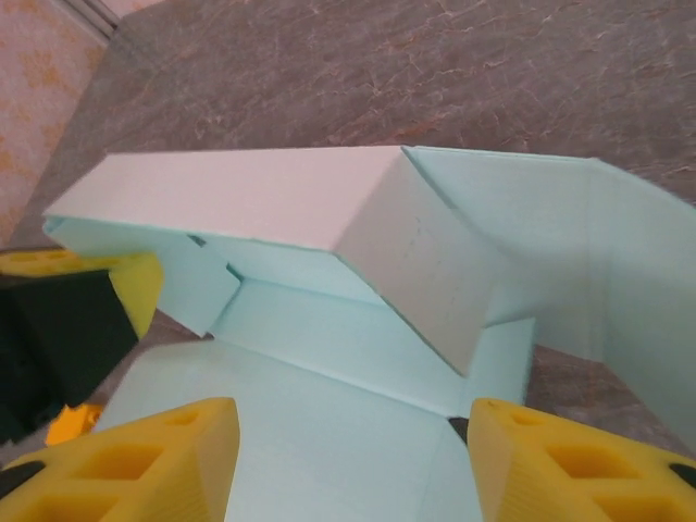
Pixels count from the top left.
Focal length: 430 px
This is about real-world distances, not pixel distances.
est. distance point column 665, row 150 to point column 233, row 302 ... 9.6 in.
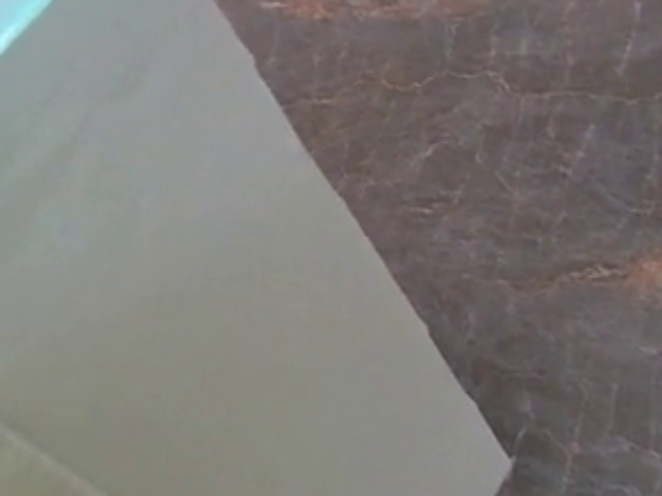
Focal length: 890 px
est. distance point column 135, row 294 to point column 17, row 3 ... 1.0 in.
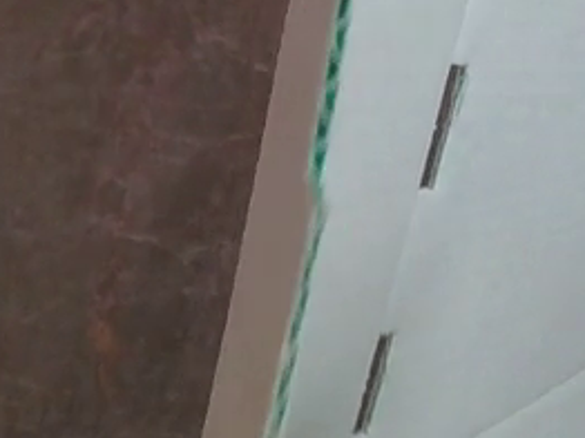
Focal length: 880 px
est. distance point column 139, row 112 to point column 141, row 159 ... 1.3 in.
